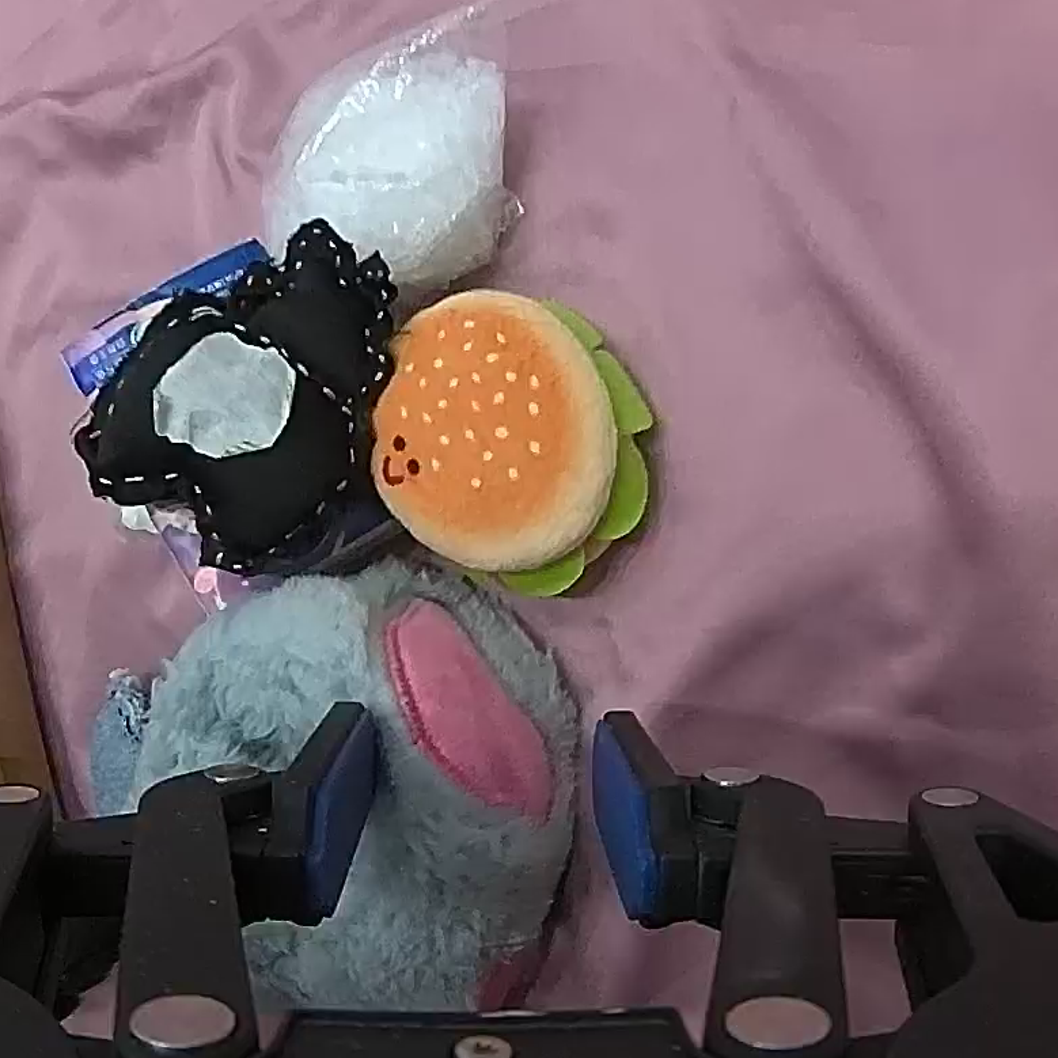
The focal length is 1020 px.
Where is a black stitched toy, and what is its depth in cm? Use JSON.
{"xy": [322, 304], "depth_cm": 19.5}
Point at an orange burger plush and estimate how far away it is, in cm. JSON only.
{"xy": [504, 428], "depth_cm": 18.3}
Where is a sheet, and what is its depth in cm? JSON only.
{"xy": [1024, 97], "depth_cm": 16.0}
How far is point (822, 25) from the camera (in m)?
0.186
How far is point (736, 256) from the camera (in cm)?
18.8
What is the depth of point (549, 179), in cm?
21.5
